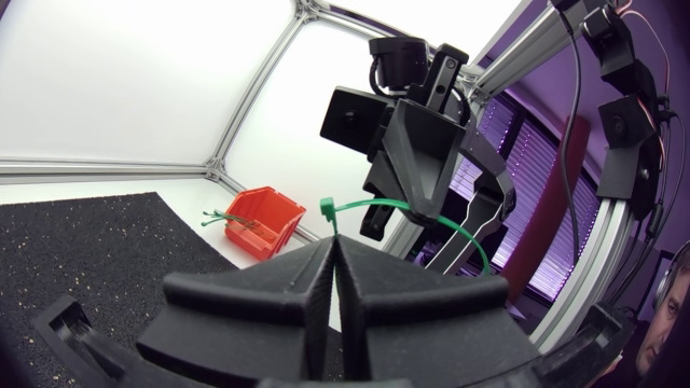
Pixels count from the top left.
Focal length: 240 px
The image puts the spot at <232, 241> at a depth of 56.0cm.
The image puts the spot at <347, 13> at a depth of 78.1cm.
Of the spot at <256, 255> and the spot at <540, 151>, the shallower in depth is the spot at <256, 255>.
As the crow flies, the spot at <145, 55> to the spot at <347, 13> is 71.2cm.
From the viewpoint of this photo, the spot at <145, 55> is 38.8cm away.
